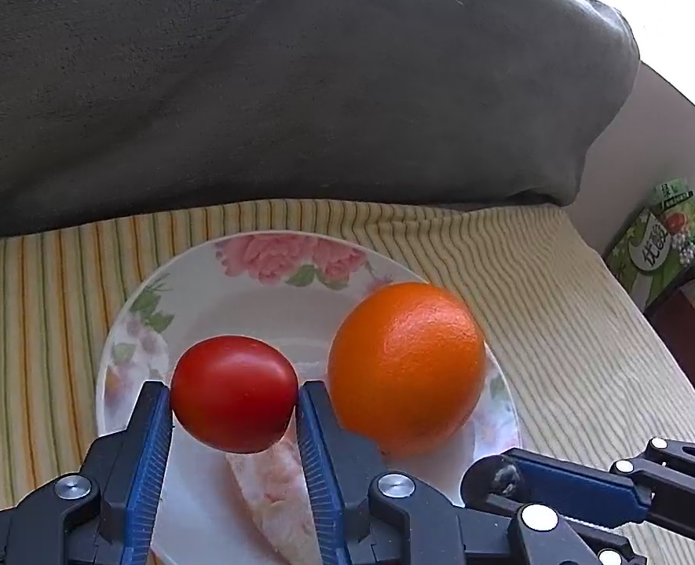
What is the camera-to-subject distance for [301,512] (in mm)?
139

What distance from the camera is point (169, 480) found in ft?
0.47

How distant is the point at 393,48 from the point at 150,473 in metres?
0.23

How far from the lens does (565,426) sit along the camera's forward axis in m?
0.26

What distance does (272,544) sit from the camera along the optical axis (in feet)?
0.47

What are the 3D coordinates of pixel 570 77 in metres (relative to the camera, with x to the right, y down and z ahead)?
(0.183, -0.153, 0.326)

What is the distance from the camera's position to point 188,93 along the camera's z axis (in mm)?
196

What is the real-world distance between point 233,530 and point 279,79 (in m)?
0.20

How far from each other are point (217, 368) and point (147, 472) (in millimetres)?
33

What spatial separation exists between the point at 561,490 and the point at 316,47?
21.3 centimetres

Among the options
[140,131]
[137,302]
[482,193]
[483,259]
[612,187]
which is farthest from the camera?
[612,187]

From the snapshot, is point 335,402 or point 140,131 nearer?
point 335,402

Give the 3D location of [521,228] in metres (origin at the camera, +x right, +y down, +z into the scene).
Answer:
(0.145, -0.042, 0.379)

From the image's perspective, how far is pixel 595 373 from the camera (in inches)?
12.11

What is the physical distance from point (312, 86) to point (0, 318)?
18.7 cm

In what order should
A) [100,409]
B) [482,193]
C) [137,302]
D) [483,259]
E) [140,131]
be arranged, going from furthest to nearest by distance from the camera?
[482,193], [483,259], [140,131], [137,302], [100,409]

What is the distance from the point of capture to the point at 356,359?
17.5cm

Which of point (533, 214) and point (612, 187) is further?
point (612, 187)

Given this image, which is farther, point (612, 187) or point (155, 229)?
point (612, 187)

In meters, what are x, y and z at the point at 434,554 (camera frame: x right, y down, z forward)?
(0.016, 0.042, 0.067)

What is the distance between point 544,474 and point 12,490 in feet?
0.60

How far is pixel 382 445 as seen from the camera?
0.17m

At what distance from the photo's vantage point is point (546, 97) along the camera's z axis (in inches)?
12.94
